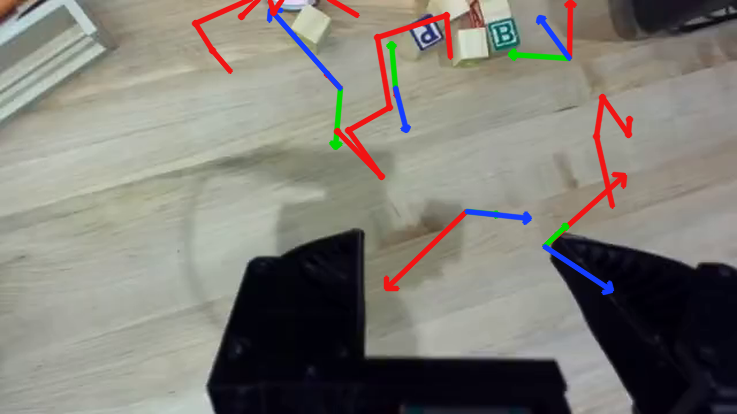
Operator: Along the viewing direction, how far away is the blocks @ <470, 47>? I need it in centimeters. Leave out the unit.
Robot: 43.2
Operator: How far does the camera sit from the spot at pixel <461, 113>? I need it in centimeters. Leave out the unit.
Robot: 46.1
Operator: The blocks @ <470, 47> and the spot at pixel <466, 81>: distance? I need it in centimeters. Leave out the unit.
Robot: 4.0
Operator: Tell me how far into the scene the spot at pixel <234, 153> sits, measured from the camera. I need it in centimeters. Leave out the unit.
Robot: 43.4
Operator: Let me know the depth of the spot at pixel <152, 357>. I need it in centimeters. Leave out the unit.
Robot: 42.5
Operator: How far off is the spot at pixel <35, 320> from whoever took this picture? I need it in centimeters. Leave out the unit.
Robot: 41.2
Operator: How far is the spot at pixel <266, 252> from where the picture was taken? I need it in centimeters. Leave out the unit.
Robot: 43.8
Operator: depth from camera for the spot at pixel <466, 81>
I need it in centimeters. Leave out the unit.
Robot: 46.2
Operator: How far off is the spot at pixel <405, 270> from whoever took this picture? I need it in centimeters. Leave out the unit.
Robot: 45.4
